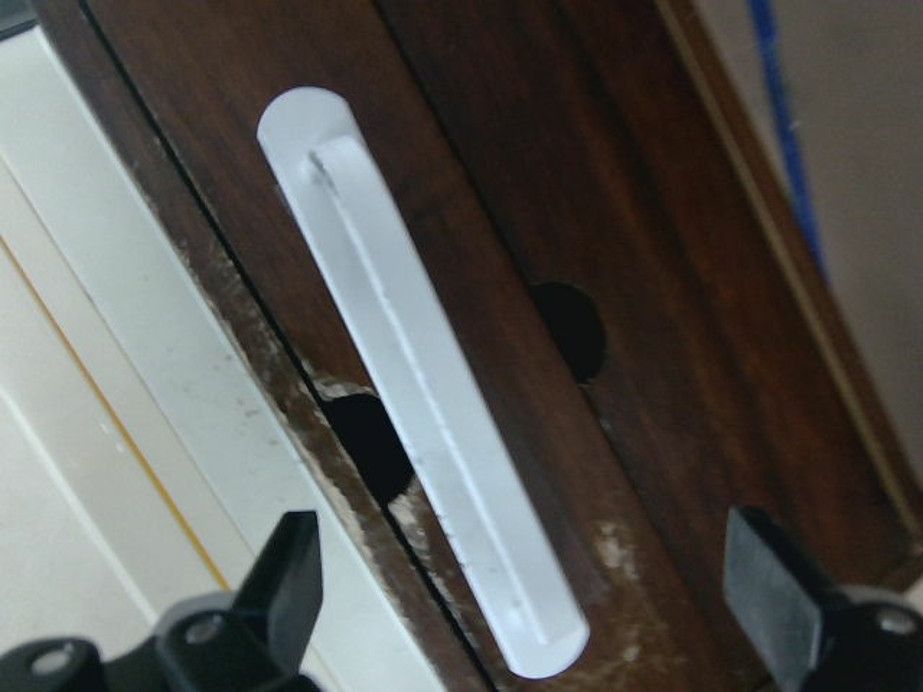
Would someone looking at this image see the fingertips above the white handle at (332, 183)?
No.

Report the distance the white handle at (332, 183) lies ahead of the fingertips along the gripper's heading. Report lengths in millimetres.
Roughly 41 millimetres.

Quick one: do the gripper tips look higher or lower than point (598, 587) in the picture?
Higher.

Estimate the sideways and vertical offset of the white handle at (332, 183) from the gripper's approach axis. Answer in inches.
Left: 2.0 inches, up: 3.0 inches.

